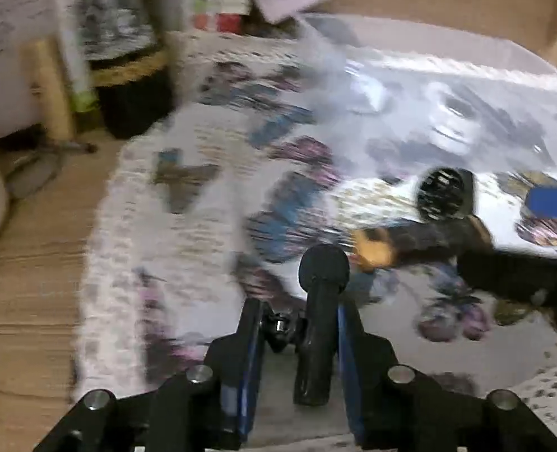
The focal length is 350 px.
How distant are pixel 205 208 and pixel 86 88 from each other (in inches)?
7.32

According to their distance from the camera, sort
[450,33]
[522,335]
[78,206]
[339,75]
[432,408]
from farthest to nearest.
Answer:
1. [450,33]
2. [78,206]
3. [339,75]
4. [522,335]
5. [432,408]

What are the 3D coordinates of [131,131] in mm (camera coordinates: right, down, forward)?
(-122, -77, 259)

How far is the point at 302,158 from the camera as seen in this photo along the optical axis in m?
0.22

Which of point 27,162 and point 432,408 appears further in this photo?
point 27,162

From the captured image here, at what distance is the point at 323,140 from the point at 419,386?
0.20 metres

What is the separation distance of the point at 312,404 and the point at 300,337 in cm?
2.4

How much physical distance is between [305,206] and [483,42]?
296 millimetres

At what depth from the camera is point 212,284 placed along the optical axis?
0.15 metres

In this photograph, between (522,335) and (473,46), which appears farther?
(473,46)

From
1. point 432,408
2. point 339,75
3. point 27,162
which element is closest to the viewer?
point 432,408

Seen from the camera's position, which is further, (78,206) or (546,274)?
(78,206)

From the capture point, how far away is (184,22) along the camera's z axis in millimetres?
270

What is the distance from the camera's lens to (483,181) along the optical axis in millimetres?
212

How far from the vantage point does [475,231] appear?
0.17 meters

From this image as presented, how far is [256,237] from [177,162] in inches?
3.56

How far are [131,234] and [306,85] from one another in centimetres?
21.7

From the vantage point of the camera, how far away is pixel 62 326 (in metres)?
0.14

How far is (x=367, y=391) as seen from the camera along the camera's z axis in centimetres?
7.1

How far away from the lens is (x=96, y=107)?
0.27 meters

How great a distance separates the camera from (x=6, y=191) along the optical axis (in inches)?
7.85

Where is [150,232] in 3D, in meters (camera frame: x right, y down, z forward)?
(-0.068, 0.003, 0.174)

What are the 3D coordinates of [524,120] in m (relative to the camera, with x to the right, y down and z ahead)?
(0.169, -0.074, 0.187)
